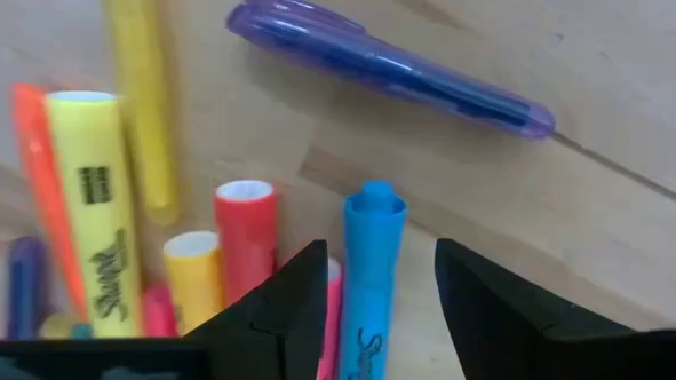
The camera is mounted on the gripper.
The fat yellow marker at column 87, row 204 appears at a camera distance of 0.11 meters.
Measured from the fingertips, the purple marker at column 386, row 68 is 0.05 meters away.
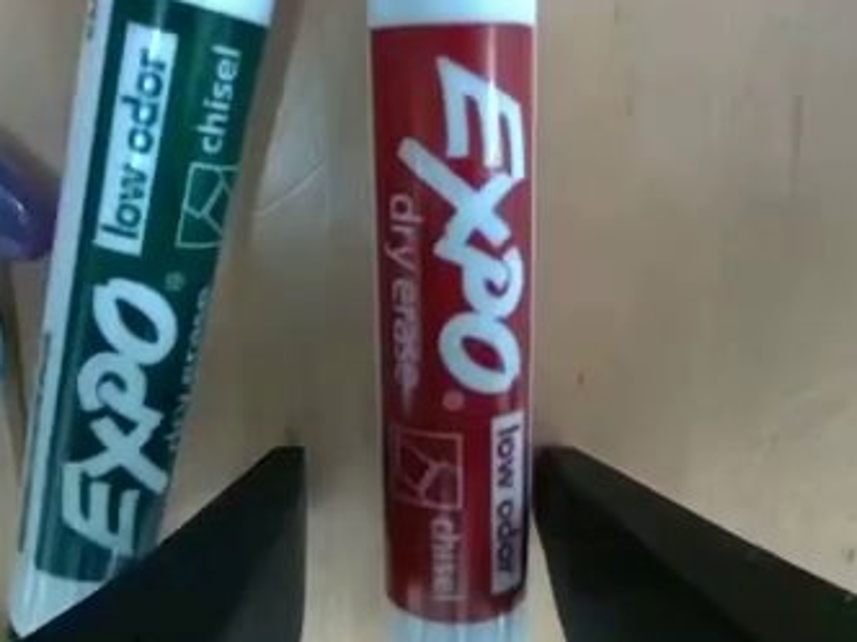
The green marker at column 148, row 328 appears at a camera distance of 0.09 meters.
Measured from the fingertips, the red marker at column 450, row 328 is 0.03 meters away.
